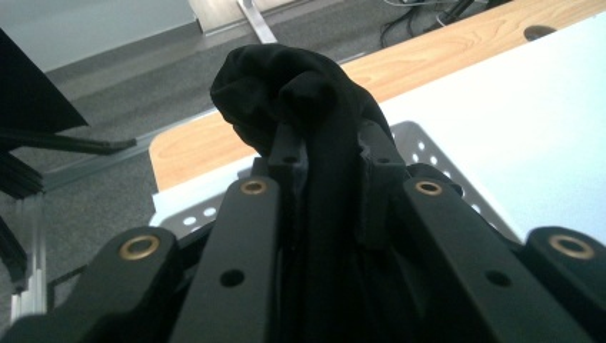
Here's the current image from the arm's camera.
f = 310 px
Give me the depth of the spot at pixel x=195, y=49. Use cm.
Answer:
149.4 cm.
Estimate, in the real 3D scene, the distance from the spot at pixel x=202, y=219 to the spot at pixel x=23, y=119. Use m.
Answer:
1.086 m.
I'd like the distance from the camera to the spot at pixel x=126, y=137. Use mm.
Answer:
1220 mm.
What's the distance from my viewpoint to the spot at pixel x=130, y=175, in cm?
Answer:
112.9 cm.
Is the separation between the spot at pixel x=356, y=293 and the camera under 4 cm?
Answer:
No.
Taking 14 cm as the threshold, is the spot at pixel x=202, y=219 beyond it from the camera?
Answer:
Yes.
